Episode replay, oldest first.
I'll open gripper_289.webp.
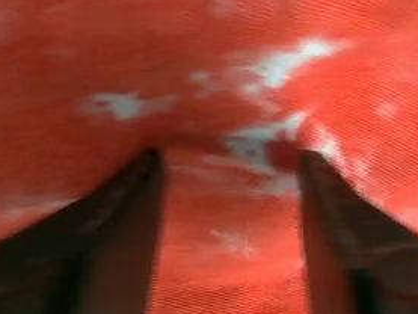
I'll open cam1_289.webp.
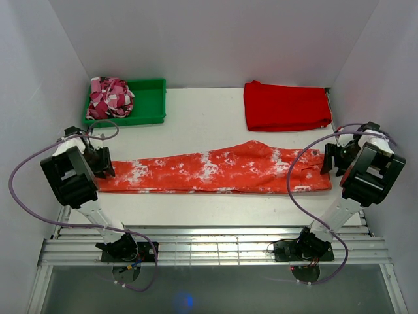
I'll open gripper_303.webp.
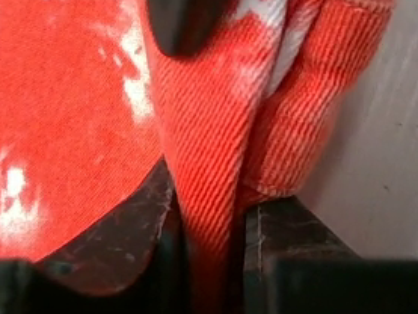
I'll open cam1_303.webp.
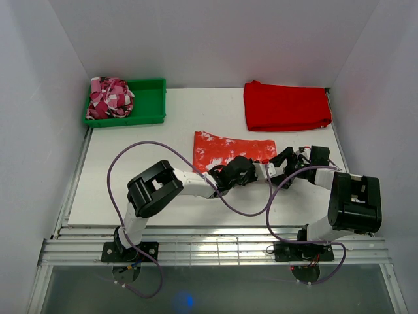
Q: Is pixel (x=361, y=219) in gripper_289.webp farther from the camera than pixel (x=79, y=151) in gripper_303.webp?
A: No.
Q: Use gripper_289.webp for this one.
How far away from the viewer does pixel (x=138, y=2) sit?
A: 100 mm.
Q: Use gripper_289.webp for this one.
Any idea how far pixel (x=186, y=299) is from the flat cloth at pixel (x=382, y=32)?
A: 96 mm.
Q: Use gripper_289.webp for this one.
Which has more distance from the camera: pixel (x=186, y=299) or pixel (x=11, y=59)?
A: Pixel (x=186, y=299).
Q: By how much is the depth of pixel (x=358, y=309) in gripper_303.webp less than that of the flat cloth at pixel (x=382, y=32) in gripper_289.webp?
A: 88 mm.
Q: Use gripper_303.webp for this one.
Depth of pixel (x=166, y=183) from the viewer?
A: 115 mm.
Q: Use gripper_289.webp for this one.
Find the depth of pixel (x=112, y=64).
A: 110 mm.
